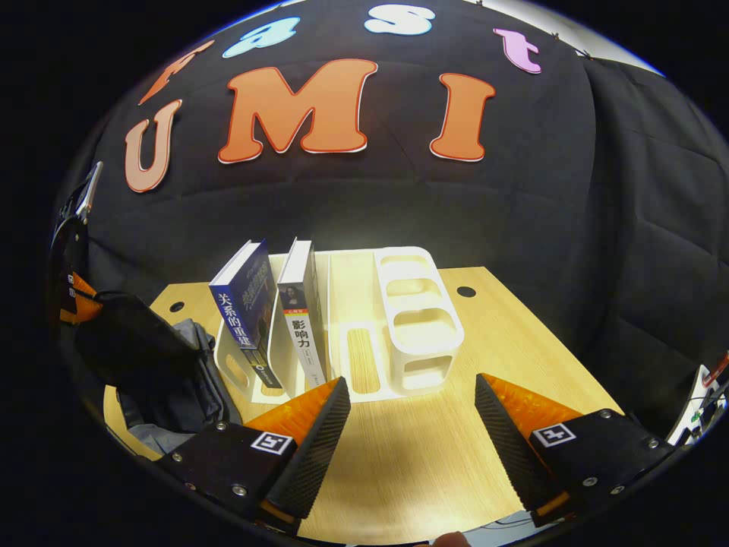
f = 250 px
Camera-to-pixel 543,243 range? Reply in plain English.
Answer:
I'd say 715 mm.
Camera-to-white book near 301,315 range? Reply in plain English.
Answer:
I'd say 279 mm.
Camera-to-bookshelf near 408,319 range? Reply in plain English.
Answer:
I'd say 350 mm.
